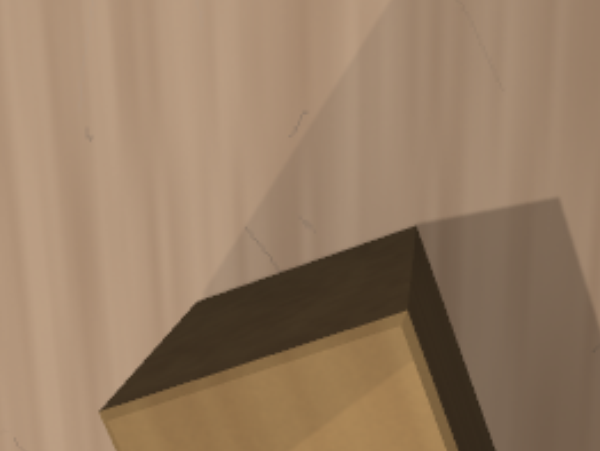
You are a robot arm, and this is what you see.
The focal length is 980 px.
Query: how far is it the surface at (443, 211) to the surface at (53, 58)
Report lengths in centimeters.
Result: 6
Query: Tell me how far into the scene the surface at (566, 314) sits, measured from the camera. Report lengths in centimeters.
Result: 14
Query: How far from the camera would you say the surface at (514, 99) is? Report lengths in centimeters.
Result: 14
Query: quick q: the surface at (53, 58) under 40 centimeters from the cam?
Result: yes
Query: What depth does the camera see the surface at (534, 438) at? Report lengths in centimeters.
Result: 15
